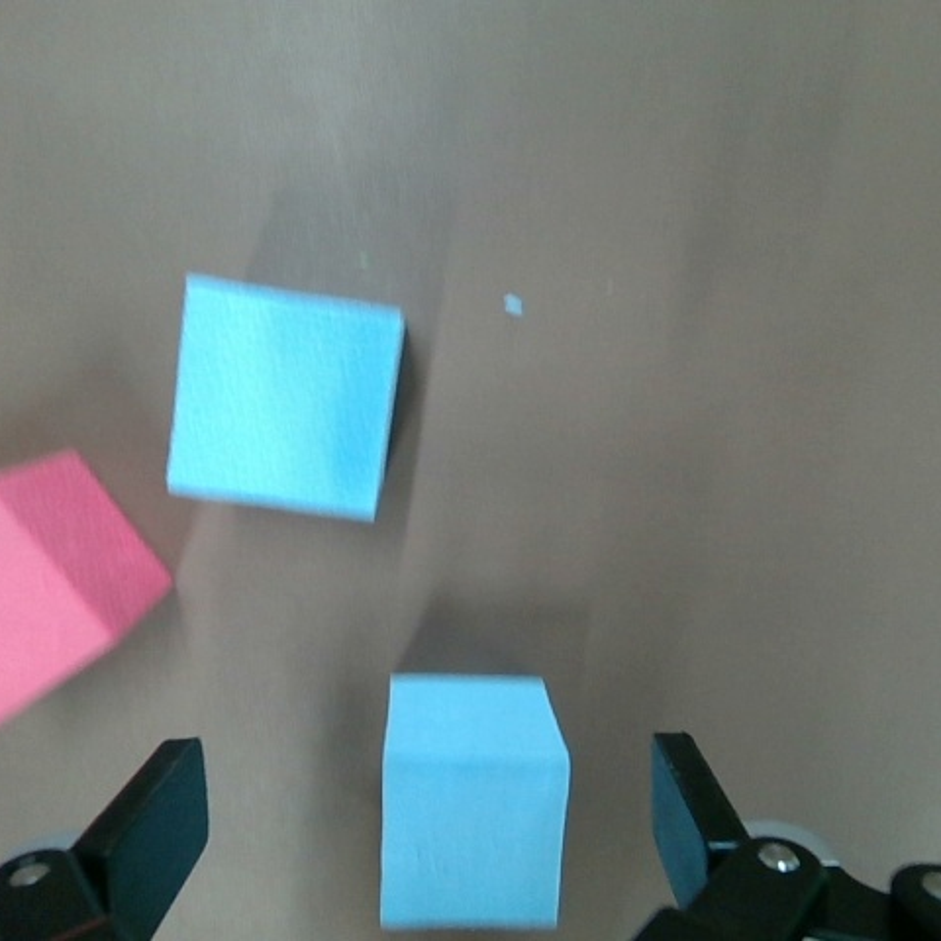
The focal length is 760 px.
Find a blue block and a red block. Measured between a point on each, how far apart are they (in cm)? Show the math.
Blue block: pixel (477, 763), depth: about 22.1 cm
Red block: pixel (24, 579), depth: about 21.5 cm
Gap across the image: about 14.0 cm
Depth gap = 22.1 - 21.5 = 0.6 cm
Total distance = sqrt(gap across the image^2 + depth gap^2) = sqrt(14.0^2 + 0.6^2) = 14.0 cm
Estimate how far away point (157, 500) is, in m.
0.27
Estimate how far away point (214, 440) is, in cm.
21.1
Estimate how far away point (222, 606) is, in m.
0.28
